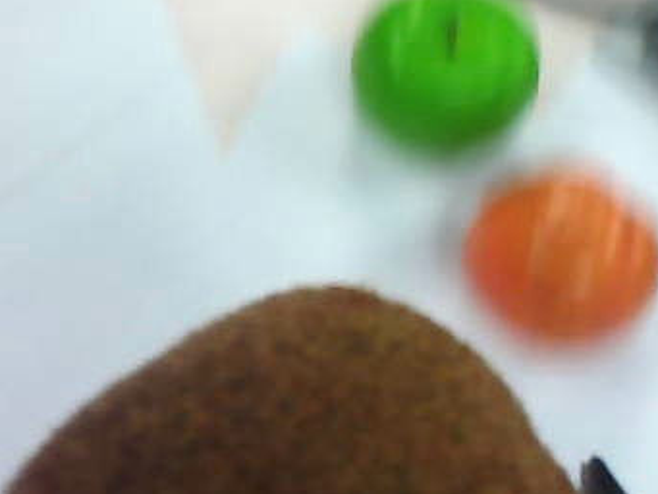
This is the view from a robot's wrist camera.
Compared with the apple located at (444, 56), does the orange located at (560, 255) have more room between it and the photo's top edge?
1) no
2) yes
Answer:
2)
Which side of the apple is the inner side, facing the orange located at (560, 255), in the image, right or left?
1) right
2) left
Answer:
1)
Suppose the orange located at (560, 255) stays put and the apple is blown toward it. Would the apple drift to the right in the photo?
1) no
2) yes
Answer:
2)
